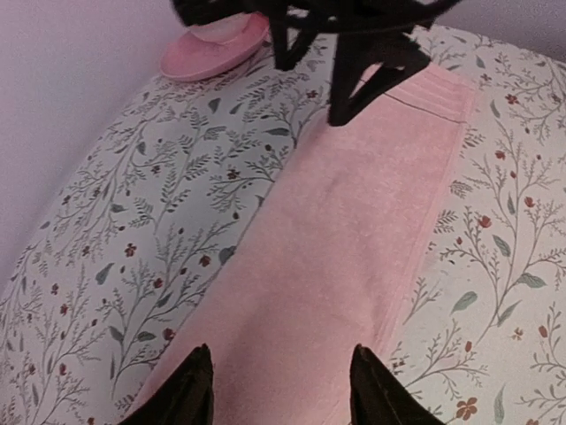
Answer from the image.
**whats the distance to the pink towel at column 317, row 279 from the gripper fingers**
14.7 centimeters

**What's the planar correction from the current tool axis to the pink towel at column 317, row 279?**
2.9 centimeters right, then 6.7 centimeters down

